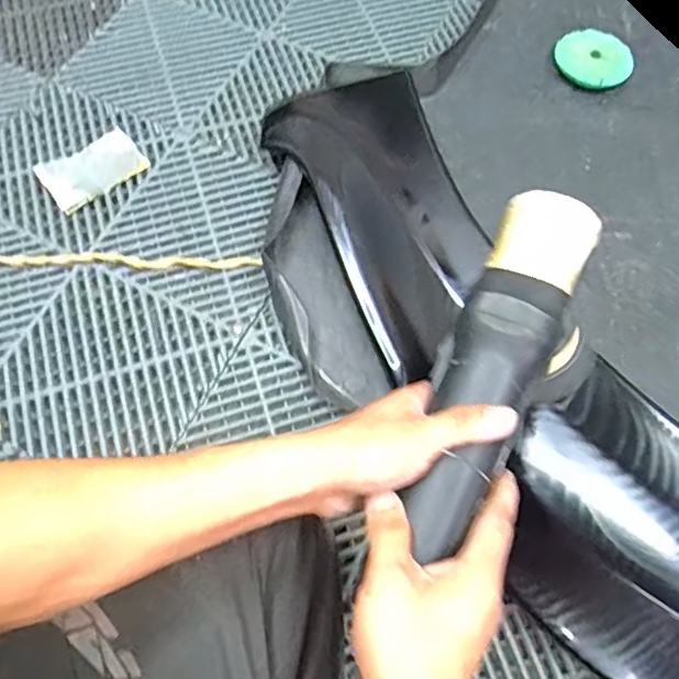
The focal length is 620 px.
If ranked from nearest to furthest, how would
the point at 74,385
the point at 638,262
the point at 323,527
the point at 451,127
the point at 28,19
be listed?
the point at 323,527
the point at 74,385
the point at 638,262
the point at 451,127
the point at 28,19

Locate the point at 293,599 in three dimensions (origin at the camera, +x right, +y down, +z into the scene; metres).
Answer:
(-0.031, 0.179, 0.427)

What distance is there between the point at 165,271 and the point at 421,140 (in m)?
0.302

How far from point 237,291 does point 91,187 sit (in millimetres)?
212

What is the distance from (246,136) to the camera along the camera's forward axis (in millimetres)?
750

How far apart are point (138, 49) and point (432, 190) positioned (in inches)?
18.10

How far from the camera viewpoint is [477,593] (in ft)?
1.090

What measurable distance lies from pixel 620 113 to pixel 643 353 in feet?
1.082

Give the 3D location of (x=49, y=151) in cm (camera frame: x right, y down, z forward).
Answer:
(-34.1, -22.2, 73.3)

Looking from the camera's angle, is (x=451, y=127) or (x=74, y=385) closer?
(x=74, y=385)

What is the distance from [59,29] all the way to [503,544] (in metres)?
0.845

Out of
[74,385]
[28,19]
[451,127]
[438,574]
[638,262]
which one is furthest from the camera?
[28,19]

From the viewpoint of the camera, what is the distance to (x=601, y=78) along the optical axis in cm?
76.7

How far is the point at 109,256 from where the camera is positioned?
67.2cm

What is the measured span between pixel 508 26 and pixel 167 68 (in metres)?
0.447

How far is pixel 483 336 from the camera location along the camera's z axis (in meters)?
0.401

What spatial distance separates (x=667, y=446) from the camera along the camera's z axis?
0.584 m

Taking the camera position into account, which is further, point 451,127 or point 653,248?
point 451,127

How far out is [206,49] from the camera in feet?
2.648

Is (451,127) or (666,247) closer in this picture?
(666,247)

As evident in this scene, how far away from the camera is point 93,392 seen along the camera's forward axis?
0.606 metres

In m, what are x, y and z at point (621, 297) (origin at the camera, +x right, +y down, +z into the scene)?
(0.299, -0.045, 0.658)

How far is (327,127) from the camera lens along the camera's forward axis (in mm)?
663
